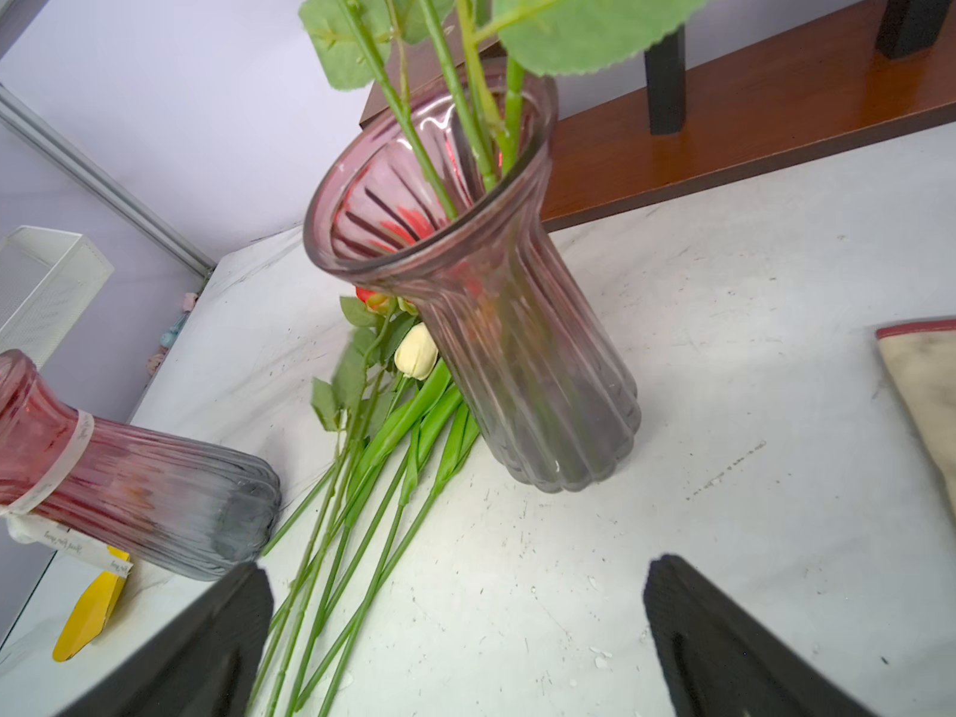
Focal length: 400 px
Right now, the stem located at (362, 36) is one hundred seventy-nine millimetres from the gripper tips.
